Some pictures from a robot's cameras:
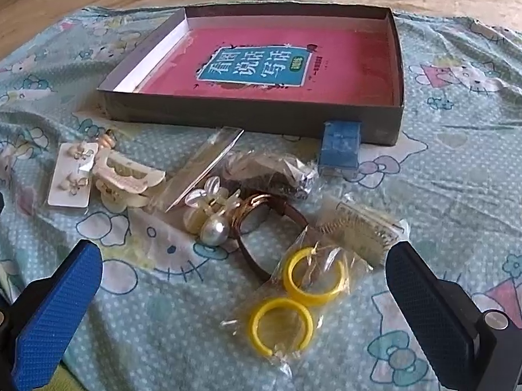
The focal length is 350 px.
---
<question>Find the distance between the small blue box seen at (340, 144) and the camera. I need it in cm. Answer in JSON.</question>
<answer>{"value_cm": 26.0}</answer>
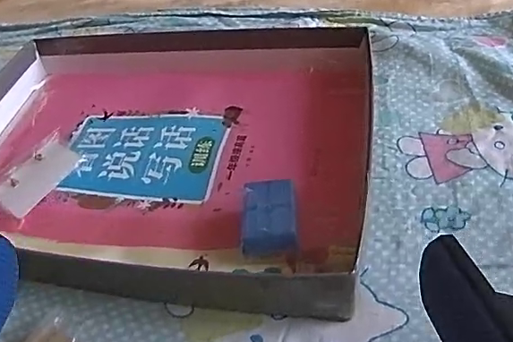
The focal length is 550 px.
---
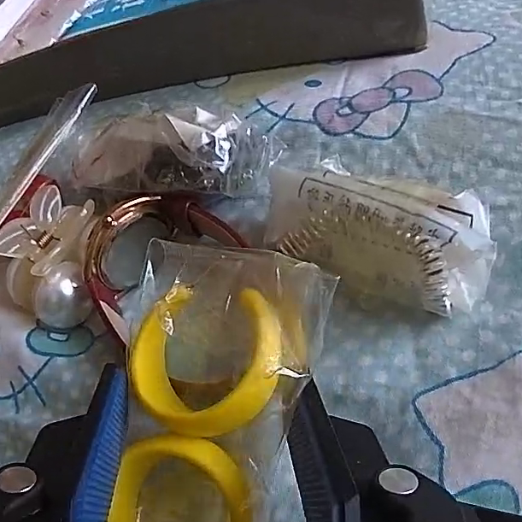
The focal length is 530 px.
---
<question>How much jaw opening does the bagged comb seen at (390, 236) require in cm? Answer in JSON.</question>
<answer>{"value_cm": 3.7}</answer>
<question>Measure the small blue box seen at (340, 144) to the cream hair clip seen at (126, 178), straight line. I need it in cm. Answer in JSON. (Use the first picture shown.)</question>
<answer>{"value_cm": 17.1}</answer>
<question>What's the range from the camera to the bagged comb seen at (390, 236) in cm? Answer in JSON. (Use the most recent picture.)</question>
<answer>{"value_cm": 13.0}</answer>
